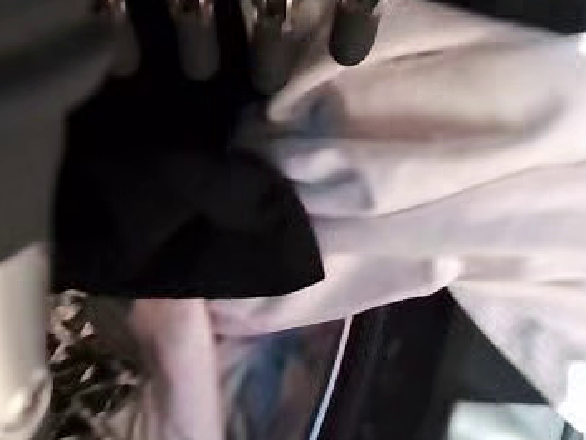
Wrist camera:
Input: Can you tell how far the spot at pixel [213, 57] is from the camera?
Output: That's 14.5 cm.
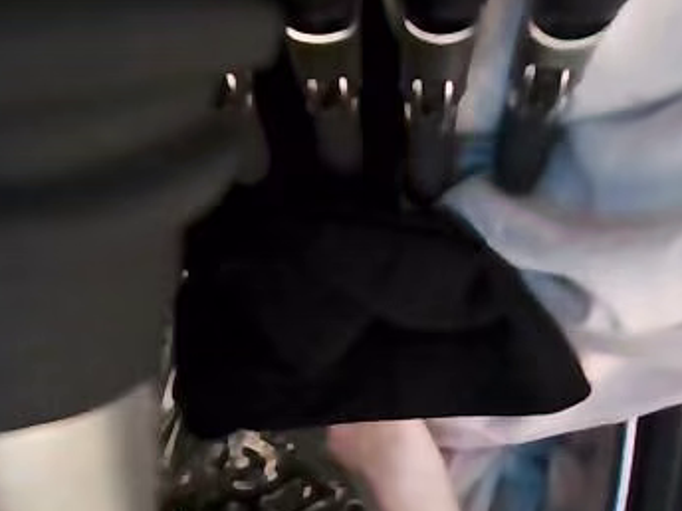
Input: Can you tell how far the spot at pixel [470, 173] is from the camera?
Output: That's 13.0 cm.
